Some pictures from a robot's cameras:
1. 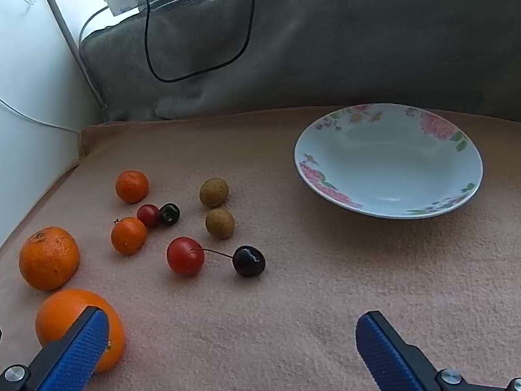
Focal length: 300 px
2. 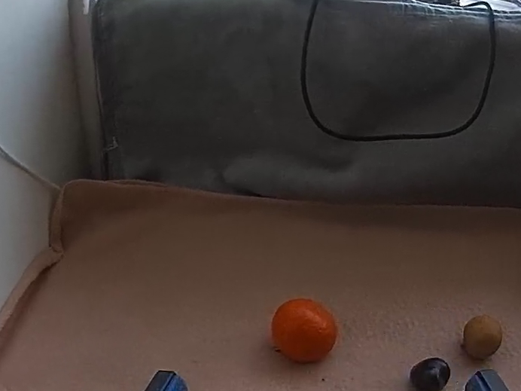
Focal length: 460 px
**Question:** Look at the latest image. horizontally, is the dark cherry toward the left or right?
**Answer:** right

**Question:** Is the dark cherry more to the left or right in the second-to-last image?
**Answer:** left

